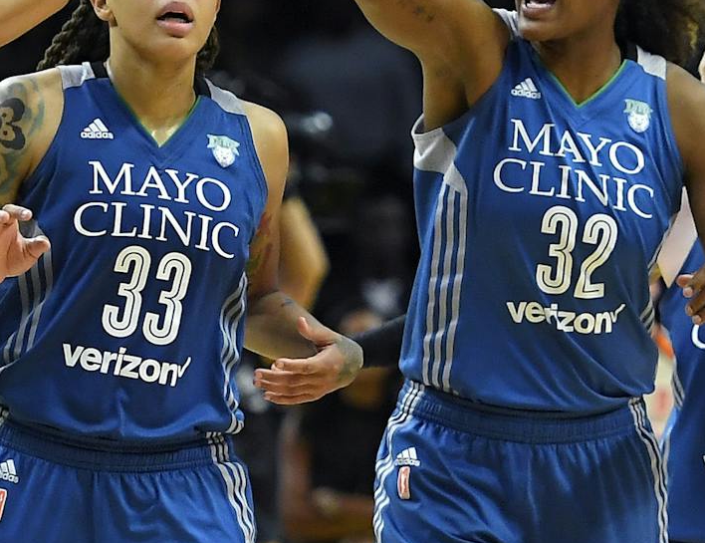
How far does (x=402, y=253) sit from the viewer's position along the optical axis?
2245 centimetres

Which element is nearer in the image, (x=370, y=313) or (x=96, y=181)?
(x=96, y=181)

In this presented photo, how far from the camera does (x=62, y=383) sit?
10341 millimetres

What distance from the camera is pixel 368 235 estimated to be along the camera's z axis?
2159cm

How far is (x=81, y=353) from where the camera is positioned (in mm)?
10310

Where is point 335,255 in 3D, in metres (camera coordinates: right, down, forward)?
(-0.09, -0.09, 24.96)

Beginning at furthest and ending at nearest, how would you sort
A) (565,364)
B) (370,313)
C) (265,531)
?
(370,313) > (265,531) > (565,364)

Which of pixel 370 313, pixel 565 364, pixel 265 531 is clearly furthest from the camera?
pixel 370 313

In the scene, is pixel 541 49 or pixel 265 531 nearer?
pixel 541 49

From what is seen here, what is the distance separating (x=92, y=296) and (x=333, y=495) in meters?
7.65

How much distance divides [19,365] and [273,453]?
5492 mm

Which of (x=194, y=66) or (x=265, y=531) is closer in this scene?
(x=194, y=66)

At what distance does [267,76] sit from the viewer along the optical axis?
25238mm

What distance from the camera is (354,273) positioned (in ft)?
76.1

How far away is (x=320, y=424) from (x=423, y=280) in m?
7.70

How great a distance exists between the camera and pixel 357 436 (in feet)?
59.7

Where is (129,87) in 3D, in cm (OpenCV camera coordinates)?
(-52, -43, 1085)

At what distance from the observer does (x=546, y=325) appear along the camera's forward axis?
1032 centimetres

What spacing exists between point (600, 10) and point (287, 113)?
670cm

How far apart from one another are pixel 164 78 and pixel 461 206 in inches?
32.4

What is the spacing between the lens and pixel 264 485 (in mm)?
15708

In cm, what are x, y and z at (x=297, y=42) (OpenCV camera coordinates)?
(-34, -139, 2797)

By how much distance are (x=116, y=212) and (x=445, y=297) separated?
2.53 ft
